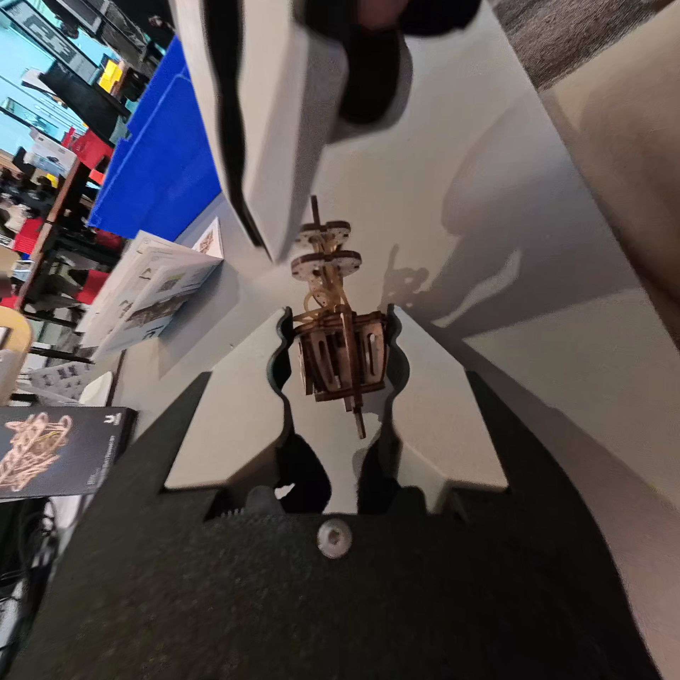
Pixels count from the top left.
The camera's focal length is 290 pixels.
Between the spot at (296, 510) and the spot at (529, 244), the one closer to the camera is the spot at (529, 244).
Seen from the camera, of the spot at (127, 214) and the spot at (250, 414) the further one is the spot at (127, 214).
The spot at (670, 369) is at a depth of nine centimetres.
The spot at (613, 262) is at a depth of eleven centimetres.
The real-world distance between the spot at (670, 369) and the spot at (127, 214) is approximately fifty-six centimetres.
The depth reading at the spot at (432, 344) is eleven centimetres.
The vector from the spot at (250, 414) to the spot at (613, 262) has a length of fourteen centimetres.
